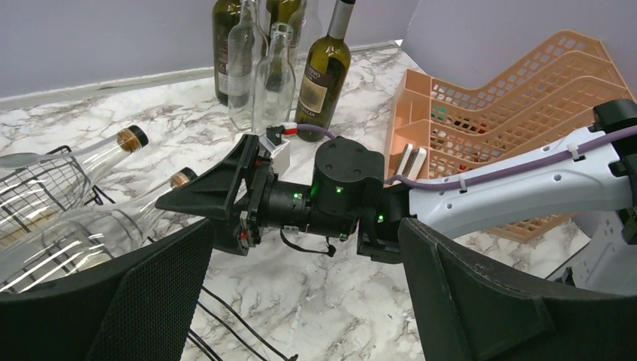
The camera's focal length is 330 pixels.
Order pixel x=269, y=83 and pixel x=92, y=270 by distance to the camera: which is closest? Tell me briefly. Looks like pixel x=92, y=270.
Order pixel x=184, y=191 and pixel x=119, y=39 by distance to the camera: which is closest? Tell me briefly. Looks like pixel x=184, y=191.
Order pixel x=378, y=24 and pixel x=267, y=138 by distance to the camera: which is closest? Tell me briefly. Looks like pixel x=267, y=138.
